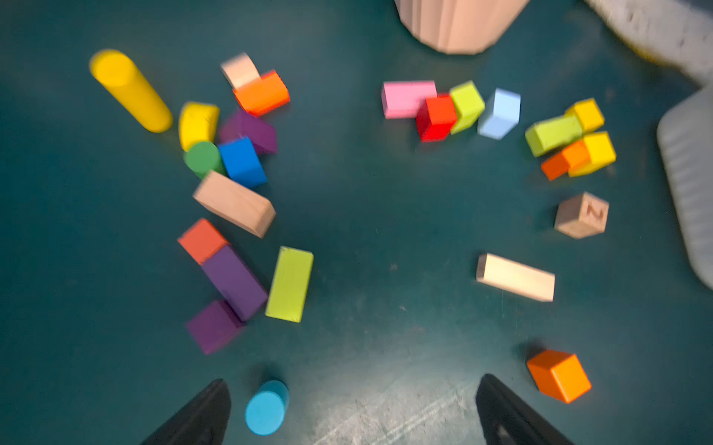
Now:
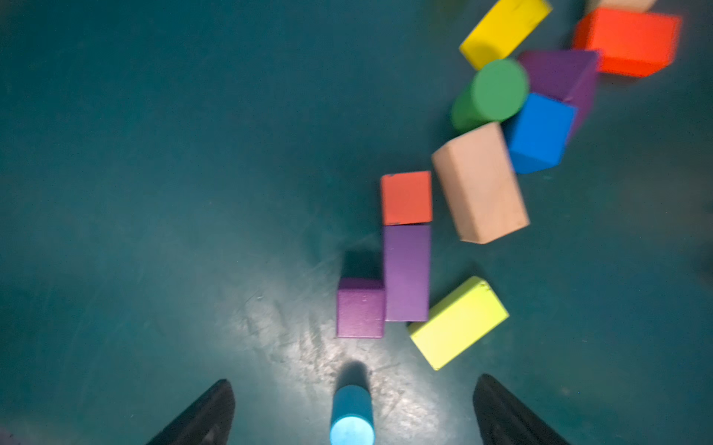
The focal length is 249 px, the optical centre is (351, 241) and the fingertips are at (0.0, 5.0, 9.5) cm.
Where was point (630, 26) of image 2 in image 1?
[257, 88]
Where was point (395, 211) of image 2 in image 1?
[199, 253]
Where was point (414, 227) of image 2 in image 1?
[219, 252]
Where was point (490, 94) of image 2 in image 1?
[197, 160]
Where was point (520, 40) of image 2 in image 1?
[210, 127]
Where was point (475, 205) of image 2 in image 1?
[233, 213]
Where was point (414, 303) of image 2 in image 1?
[253, 294]
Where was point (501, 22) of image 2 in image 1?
[191, 126]
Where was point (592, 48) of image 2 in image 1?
[243, 108]
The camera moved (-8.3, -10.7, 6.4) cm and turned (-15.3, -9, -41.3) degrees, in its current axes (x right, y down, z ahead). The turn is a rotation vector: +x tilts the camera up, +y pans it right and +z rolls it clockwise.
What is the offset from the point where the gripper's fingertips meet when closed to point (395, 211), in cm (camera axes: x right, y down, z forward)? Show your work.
In image 1: (199, 253)
Lens distortion: small
Without the rotation = (199, 253) rotated by (15.3, 9, 41.3) degrees = (289, 101)
Disparity in y = 101 − 211 = -110 px
Pixels from centre = 101 − 241 = -140 px
Depth = (focal length × move down − pixels from centre × move ahead) ÷ disparity = (249 × (-10.7) − (-140) × 6.4) ÷ (-110) = (-2664.3 − (-896)) ÷ (-110) = -1768.3 ÷ (-110) = 16.1 cm
Right of the camera = (x − centre x) × depth ÷ focal length = (395 − 351) × 16.1 ÷ 249 = 2.8 cm
Down from the camera = (y − centre y) × depth ÷ focal length = (211 − 241) × 16.1 ÷ 249 = -1.9 cm
From the fingertips = (right, down, depth) − fingertips = (2.8, -1.9, 16.1) − (0.0, 5.0, 9.5) = (2.8, -6.9, 6.6) cm
Between the fingers? no
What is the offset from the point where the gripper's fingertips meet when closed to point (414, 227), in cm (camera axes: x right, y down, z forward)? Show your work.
In image 1: (219, 252)
Lens distortion: small
Without the rotation = (219, 252) rotated by (15.3, 9, 41.3) degrees = (304, 113)
Disparity in y = 113 − 227 = -114 px
Pixels from centre = 113 − 241 = -128 px
Depth = (focal length × move down − pixels from centre × move ahead) ÷ disparity = (249 × (-10.7) − (-128) × 6.4) ÷ (-114) = (-2664.3 − (-819.2)) ÷ (-114) = -1845.1 ÷ (-114) = 16.2 cm
Right of the camera = (x − centre x) × depth ÷ focal length = (414 − 351) × 16.2 ÷ 249 = 4.1 cm
Down from the camera = (y − centre y) × depth ÷ focal length = (227 − 241) × 16.2 ÷ 249 = -0.9 cm
From the fingertips = (right, down, depth) − fingertips = (4.1, -0.9, 16.2) − (0.0, 5.0, 9.5) = (4.1, -5.9, 6.7) cm
Between the fingers? no
